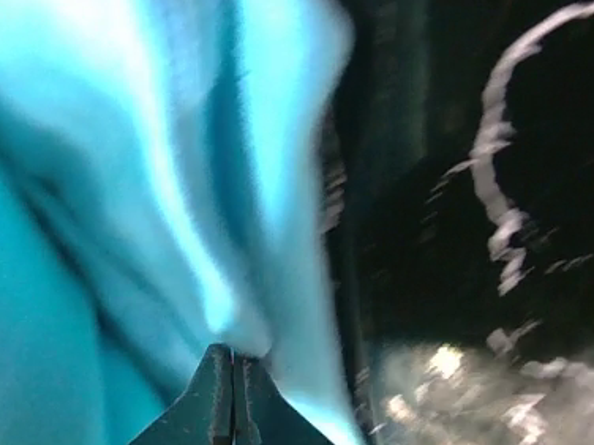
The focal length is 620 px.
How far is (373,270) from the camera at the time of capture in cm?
10.3

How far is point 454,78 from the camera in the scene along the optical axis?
7.3 centimetres

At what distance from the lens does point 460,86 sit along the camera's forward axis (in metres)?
0.073

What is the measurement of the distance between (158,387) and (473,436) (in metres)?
0.066

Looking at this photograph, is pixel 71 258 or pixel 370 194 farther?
pixel 71 258

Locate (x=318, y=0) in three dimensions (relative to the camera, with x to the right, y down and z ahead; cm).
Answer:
(0.2, -2.6, 7.6)

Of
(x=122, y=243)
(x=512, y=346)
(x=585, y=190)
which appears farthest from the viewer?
(x=122, y=243)

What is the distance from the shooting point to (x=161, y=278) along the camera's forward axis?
118 millimetres

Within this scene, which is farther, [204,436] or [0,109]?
[0,109]

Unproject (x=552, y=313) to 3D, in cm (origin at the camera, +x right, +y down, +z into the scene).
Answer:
(3.4, 1.2, 8.4)

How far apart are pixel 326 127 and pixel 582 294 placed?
4.0 cm

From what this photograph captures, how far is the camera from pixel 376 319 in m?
0.112

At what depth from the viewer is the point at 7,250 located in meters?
0.112

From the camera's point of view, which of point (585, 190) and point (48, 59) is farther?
point (48, 59)

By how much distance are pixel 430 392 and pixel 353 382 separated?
2.1cm

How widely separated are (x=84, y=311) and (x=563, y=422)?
0.090 meters

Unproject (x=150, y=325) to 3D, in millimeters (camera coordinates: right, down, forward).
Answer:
(-31, 22, 126)

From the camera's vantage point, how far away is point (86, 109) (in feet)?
0.335

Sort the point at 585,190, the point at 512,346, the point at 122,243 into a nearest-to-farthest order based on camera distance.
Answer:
the point at 585,190 → the point at 512,346 → the point at 122,243

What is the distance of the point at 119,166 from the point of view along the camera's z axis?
0.107m

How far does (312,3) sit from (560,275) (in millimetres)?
45

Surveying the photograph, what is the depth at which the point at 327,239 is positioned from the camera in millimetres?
105
